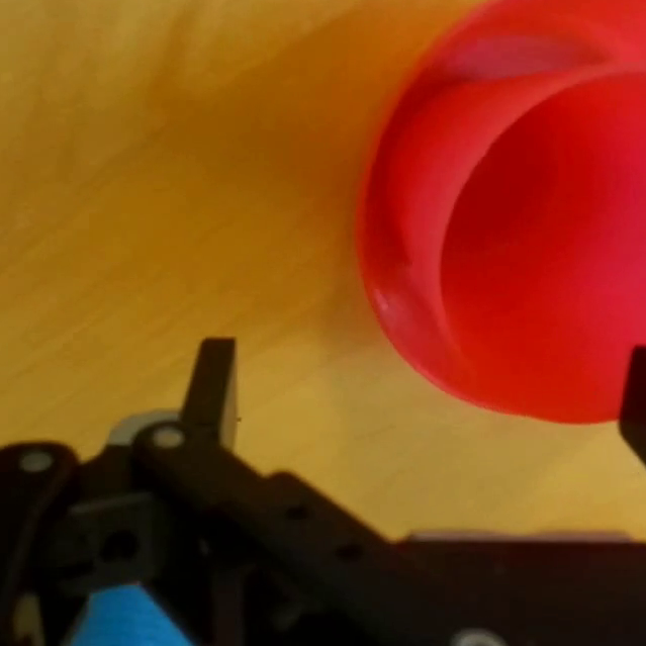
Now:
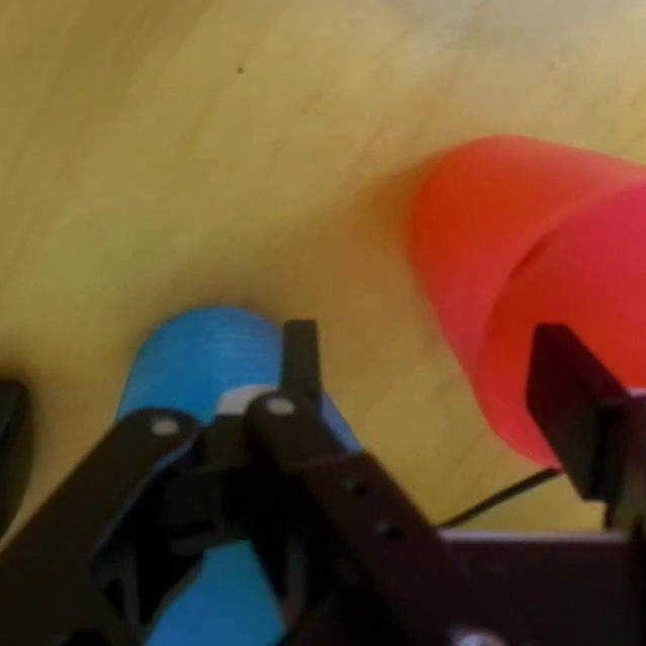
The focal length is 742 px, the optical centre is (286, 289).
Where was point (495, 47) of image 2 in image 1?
[445, 464]
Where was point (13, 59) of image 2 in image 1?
[62, 359]
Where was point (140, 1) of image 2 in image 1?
[181, 351]
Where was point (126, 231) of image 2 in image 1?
hidden
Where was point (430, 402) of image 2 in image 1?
out of view
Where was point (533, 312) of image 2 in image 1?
moved
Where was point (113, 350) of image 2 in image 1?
hidden
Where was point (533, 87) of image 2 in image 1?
[464, 500]
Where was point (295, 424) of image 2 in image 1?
on the gripper
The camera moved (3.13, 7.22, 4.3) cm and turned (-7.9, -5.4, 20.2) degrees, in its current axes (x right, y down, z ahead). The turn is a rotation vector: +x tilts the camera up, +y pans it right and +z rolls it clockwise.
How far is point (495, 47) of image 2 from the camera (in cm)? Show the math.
Same point in image 1: (445, 464)
Lens distortion: small
Without the rotation = (445, 464) rotated by (7.9, 5.4, -20.2) degrees = (549, 286)
Disparity in y = 286 - 47 = 239 px
Pixels from centre = 286 - 289 = -3 px
Depth = (focal length * move down - pixels from centre * move ahead) / disparity = (742 * 7.22 - (-3) * 4.3) / 239 = (5357.24 - (-12.9)) / 239 = 5370.14 / 239 = 22.5 cm
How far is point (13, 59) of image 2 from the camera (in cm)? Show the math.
Same point in image 1: (62, 359)
Lens distortion: small
Without the rotation = (62, 359) rotated by (7.9, 5.4, -20.2) degrees = (156, 317)
Disparity in y = 317 - 59 = 258 px
Pixels from centre = 317 - 289 = 28 px
Depth = (focal length * move down - pixels from centre * move ahead) / disparity = (742 * 7.22 - 28 * 4.3) / 258 = (5357.24 - 120.4) / 258 = 5236.84 / 258 = 20.3 cm
